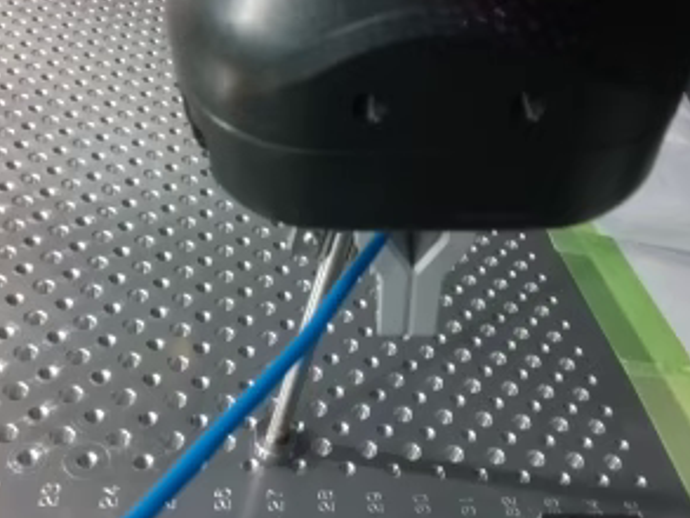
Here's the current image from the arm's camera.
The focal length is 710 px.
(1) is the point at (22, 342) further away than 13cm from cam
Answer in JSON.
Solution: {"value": true}
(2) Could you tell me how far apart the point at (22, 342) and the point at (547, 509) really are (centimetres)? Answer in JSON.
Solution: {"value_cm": 23.0}
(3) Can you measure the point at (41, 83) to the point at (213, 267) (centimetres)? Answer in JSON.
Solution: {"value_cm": 18.9}
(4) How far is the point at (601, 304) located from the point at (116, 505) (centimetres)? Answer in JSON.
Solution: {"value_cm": 29.7}
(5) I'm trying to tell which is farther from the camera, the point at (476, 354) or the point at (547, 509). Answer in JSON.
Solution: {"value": "point at (476, 354)"}
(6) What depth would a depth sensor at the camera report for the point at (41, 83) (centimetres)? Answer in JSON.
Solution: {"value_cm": 45.2}
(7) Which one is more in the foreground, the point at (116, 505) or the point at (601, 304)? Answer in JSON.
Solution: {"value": "point at (116, 505)"}
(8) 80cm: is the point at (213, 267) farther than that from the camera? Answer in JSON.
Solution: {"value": false}
